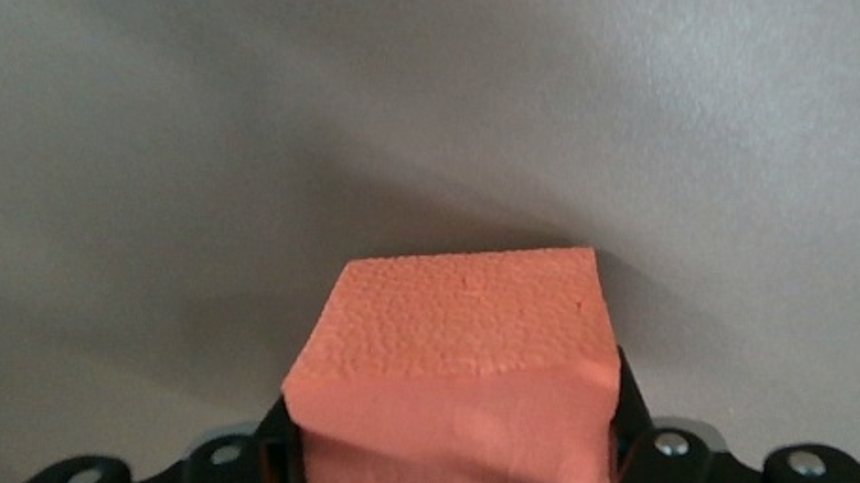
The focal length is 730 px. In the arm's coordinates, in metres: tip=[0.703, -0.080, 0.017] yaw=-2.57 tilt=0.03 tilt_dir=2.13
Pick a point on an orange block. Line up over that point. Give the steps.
Orange block: at (454, 367)
Spot straight below the gripper: (470, 399)
Gap right in the picture ≈ 0.000 m
Gap up in the picture ≈ 0.024 m
Picture right, in the arm's axes = (cos(yaw), sin(yaw)) = (cos(-2.57), sin(-2.57)) = (-0.841, -0.541)
Picture up, in the arm's axes = (-sin(yaw), cos(yaw)) = (0.541, -0.841)
Move = gap right × picture right + gap up × picture up = 0.000 × (-0.841, -0.541) + 0.024 × (0.541, -0.841) = (0.013, -0.020) m
New position = tip + move = (0.703, -0.080) + (0.013, -0.020) = (0.716, -0.100) m
Length of the move = √(0.013² + (-0.020)²) = 0.024 m
Lined up before the move (within 0.02 m)? 0.024 ≥ 0.02, so no
